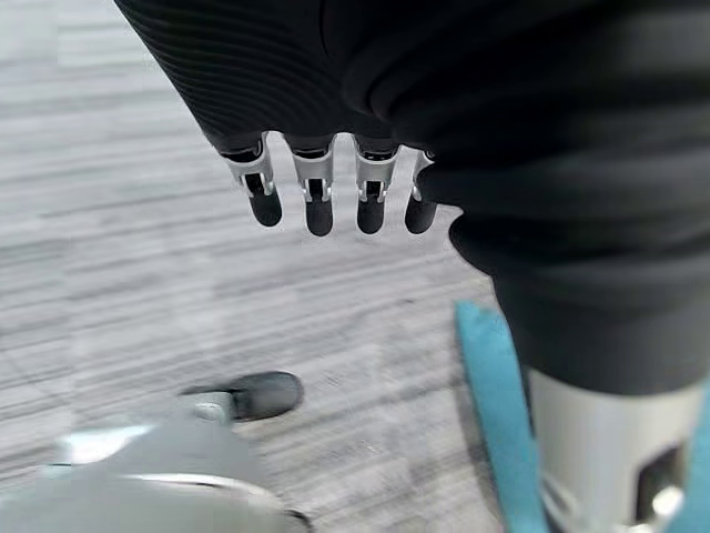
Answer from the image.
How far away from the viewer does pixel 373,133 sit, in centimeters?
10.9 centimeters
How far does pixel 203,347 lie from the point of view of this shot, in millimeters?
520 millimeters
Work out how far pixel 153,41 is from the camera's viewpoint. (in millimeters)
72 millimeters
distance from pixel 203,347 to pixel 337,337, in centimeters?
20.0 centimeters
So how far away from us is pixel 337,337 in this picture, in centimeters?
54.6 centimeters
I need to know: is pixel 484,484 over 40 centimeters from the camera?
yep
